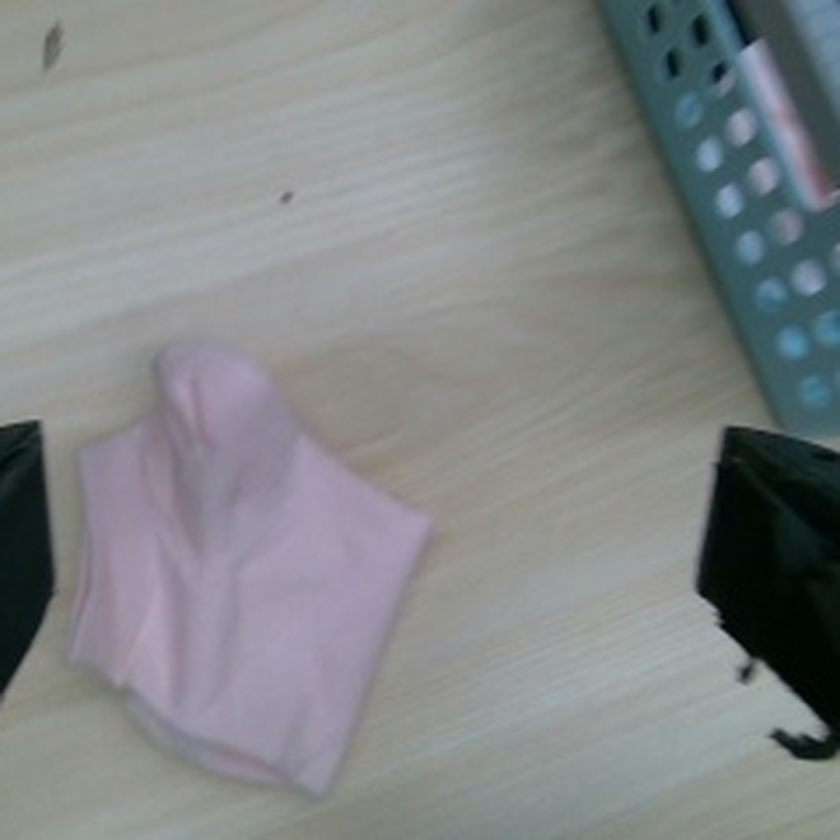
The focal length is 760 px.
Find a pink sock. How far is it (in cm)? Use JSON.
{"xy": [243, 561], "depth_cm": 22.1}
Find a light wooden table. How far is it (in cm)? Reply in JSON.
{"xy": [407, 225], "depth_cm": 23.8}
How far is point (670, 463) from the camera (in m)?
0.23
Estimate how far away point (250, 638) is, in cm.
21.8
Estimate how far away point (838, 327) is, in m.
0.20
